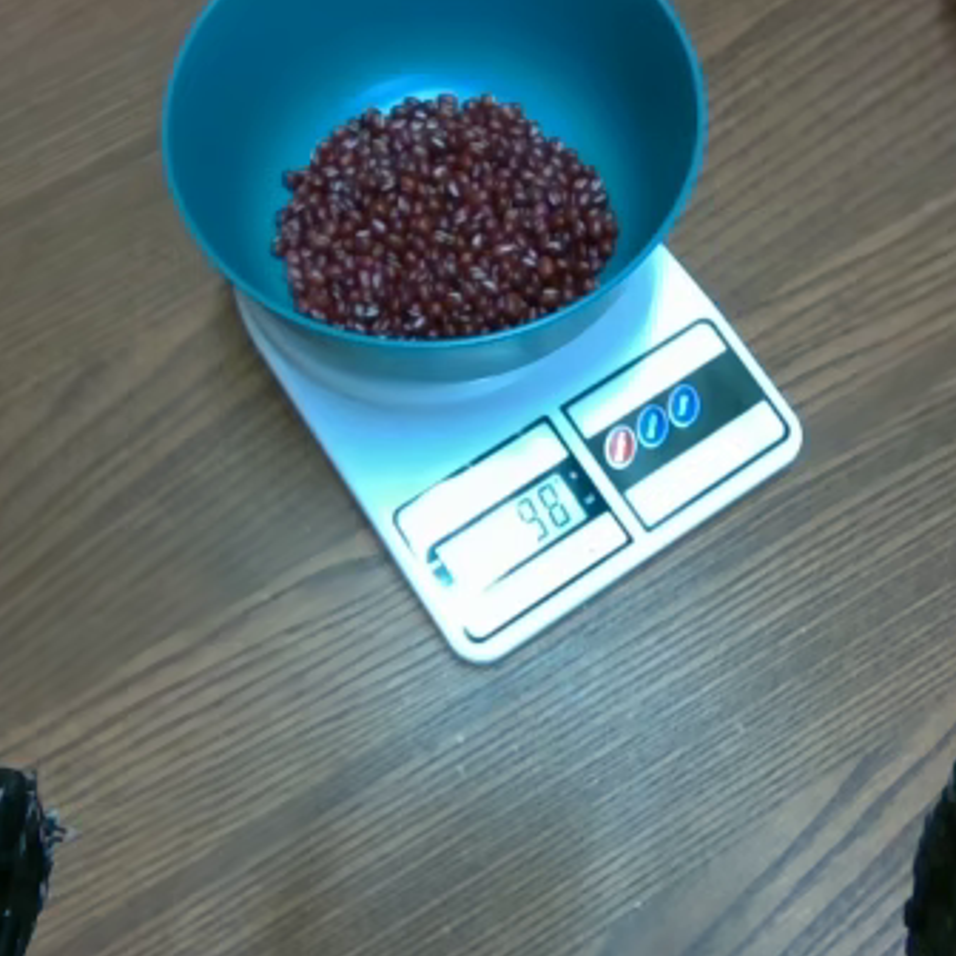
What's the distance from the claw tips to the blue bowl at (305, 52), in inches? Number only.
12.1
How far to the left or right of where the gripper is pointing is the white scale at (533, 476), in inches? Number only. Use signs: + is right.
0.5
How far forward, along the gripper's axis, is the white scale from the tips of the jaws, in inches? Number only.
9.1
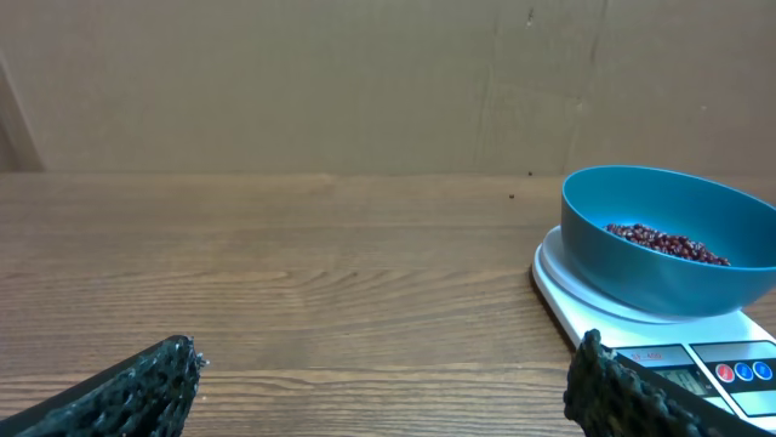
What's the distance from the claw tips to the white scale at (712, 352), in inches? Number only.
12.6
How far to the left or right of where the gripper is pointing is the blue bowl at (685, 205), in inches? Number only. Count right as positive.
11.2
How far forward, along the gripper's axis, is the blue bowl from the tips of the jaws, in inches? Number only.
10.7
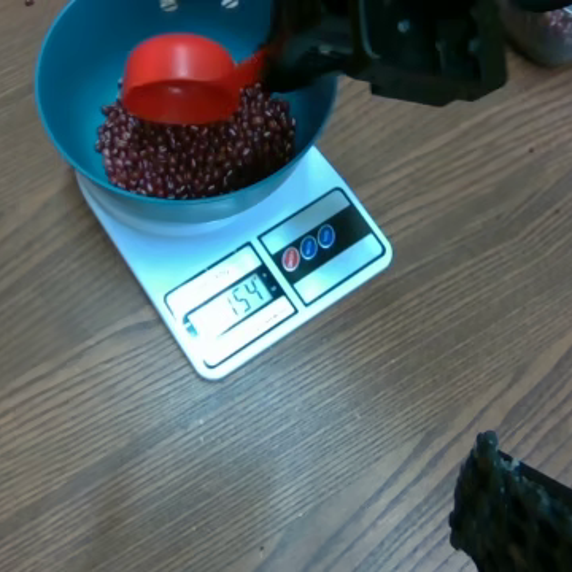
What's the distance from the claw tips to the scoop, in inches? Number only.
8.1
How far to the left or right of where the gripper is pointing is the white scale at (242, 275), in inches? Number only. Count right as positive.
0.5
How far forward, along the gripper's axis, is the bowl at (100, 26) from the tips of the jaws, in inches? Number only.
11.0
